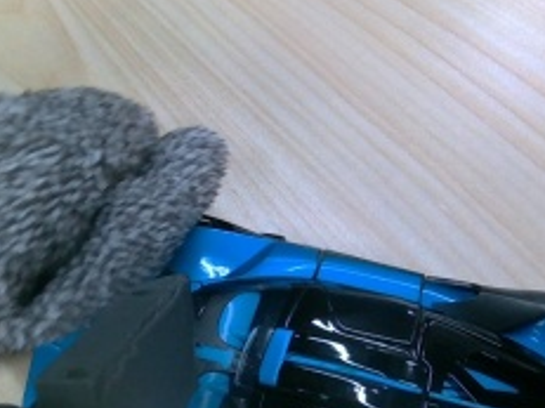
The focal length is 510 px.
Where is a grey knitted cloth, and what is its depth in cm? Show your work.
Pixel: (55, 199)
Opposite edges: (30, 95), (30, 347)
Span in pixels = 347 − 95 = 252 px
True span ≈ 5.3 cm
Distance = focal length × true span / span in pixels = 510 × 5.3 / 252 = 10.7 cm
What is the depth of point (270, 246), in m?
0.122
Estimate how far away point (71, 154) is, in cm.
10.3
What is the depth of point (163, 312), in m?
0.077
